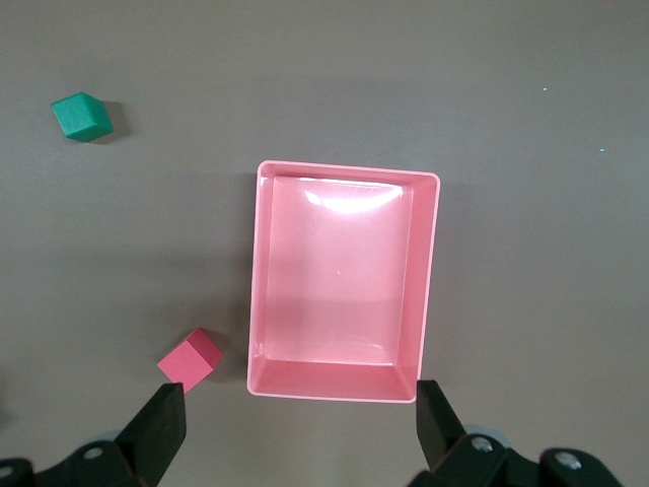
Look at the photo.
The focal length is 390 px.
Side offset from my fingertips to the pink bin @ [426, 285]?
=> right: 6 inches
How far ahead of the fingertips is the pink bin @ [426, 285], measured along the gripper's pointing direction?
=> 15 inches
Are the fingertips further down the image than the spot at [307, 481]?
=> no
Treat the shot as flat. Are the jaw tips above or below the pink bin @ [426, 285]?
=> below
